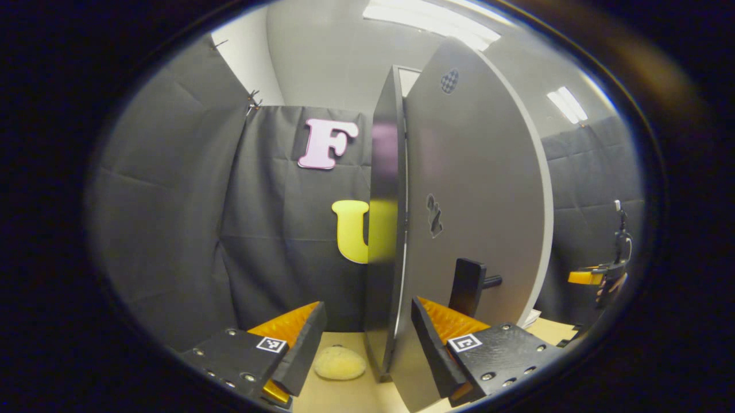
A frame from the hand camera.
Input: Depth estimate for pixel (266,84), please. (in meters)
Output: about 1.162 m
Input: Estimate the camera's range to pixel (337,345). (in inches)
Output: about 23.2 in
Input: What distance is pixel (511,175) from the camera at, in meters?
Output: about 0.117 m
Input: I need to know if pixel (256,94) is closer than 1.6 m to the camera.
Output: yep
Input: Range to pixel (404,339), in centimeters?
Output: about 28.2 cm
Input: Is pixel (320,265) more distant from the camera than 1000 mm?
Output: nope
